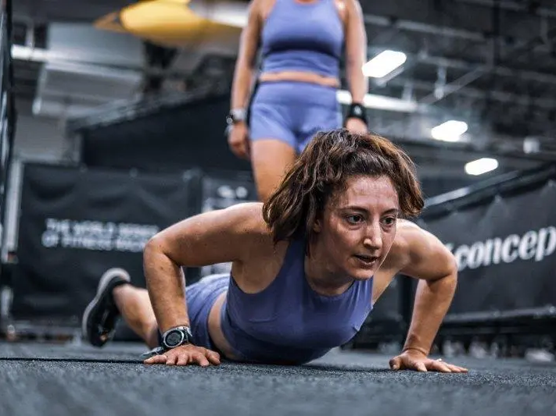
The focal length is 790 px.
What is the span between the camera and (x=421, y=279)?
1985 millimetres

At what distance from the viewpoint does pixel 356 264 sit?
1.51 meters

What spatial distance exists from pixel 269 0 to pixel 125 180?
2.30 metres

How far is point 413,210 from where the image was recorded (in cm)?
167

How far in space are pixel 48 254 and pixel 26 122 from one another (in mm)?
9658

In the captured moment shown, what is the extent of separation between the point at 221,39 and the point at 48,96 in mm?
4700

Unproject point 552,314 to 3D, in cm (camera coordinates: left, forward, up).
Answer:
(-110, 318, -43)

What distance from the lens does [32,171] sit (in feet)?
15.1

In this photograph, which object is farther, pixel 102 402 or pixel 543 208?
pixel 543 208

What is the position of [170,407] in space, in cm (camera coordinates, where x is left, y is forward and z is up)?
(11, 80, -20)

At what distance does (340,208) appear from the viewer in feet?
4.95

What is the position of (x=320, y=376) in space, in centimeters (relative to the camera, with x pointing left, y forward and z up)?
(-7, 138, -29)

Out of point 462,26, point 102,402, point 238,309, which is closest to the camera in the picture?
point 102,402

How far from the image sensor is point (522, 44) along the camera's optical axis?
33.4 feet

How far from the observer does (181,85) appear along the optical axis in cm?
1230

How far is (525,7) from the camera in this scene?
9.21 meters

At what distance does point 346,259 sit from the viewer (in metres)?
1.51

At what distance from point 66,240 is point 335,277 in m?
3.19

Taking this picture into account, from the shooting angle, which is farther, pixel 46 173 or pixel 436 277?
pixel 46 173

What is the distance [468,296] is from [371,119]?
35.0 ft

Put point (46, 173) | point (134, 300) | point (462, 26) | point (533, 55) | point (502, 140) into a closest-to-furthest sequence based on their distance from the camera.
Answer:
1. point (134, 300)
2. point (46, 173)
3. point (462, 26)
4. point (533, 55)
5. point (502, 140)

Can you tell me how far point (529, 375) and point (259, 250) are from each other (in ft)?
2.23

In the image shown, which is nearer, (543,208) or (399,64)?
(543,208)
